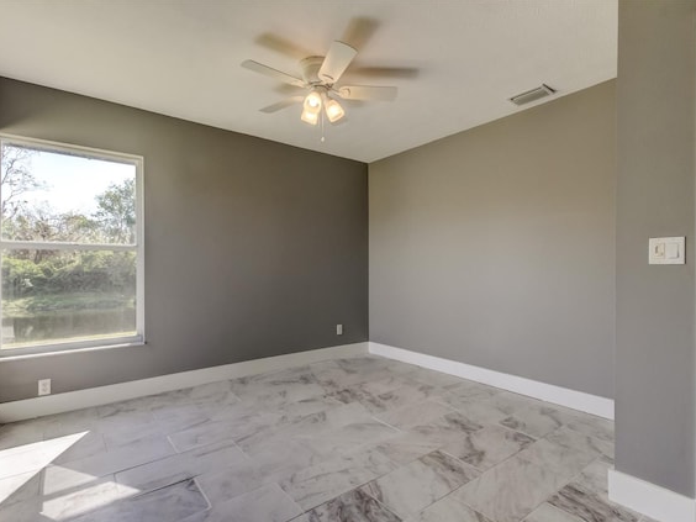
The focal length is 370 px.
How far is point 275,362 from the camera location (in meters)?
4.14

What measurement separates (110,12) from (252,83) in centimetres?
97

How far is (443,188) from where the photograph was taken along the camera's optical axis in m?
4.08

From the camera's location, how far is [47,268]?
2.98 meters

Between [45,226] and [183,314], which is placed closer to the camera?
[45,226]

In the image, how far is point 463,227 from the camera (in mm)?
3889

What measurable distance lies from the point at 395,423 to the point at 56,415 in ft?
8.71

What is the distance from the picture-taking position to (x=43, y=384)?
114 inches

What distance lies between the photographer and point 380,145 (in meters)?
4.31

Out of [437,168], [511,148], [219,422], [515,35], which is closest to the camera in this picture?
[515,35]

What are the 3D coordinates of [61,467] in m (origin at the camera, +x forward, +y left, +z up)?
(2.18, 1.69, -1.21)

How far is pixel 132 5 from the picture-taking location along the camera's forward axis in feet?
6.61

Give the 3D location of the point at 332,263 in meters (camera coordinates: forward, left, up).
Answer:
(4.68, 0.19, -0.03)

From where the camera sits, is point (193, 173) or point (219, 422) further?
point (193, 173)

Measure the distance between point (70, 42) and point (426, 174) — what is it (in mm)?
3313

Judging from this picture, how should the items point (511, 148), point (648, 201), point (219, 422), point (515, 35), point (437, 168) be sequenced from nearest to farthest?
point (648, 201) → point (515, 35) → point (219, 422) → point (511, 148) → point (437, 168)

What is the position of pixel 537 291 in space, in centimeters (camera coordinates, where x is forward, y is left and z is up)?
(326, -169, -28)

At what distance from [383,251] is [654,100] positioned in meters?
3.33

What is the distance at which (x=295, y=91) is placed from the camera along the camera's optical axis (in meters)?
2.95

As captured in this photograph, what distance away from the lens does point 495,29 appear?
7.20 feet

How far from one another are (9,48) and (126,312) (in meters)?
2.08

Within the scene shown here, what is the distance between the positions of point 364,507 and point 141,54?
306cm

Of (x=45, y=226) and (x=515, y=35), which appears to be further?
(x=45, y=226)
